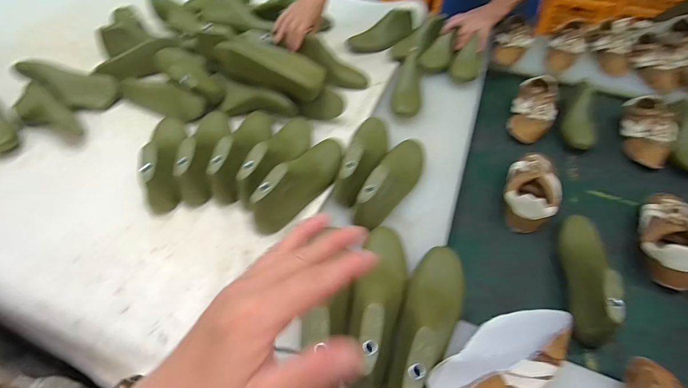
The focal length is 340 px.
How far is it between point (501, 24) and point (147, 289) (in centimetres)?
119.0

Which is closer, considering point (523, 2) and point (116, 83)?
point (116, 83)

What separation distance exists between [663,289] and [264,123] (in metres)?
0.824

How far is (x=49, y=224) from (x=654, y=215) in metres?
1.114

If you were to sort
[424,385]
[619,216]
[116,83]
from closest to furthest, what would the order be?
[424,385] → [619,216] → [116,83]

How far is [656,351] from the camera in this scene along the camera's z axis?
1.791ft

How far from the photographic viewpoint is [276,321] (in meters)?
0.169

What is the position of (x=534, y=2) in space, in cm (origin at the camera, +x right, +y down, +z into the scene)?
(58.2, -58.4, 102.5)

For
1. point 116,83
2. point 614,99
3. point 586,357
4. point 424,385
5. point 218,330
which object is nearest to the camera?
point 218,330

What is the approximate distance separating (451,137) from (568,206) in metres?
0.282

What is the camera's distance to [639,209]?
69.0cm

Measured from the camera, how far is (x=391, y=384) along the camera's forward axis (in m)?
0.409

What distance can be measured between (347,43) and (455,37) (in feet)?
1.027

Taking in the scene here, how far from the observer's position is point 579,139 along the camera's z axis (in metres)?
0.832

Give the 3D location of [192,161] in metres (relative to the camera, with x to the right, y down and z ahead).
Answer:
(-0.270, -0.059, 0.599)

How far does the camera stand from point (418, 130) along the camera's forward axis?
820 mm

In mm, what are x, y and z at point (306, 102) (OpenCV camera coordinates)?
(-85, -204, 748)

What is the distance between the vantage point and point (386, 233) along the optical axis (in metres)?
0.541

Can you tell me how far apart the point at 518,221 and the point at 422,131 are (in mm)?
298

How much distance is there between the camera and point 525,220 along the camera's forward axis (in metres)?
0.647

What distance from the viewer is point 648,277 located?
617 mm

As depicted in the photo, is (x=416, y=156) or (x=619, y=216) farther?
(x=619, y=216)
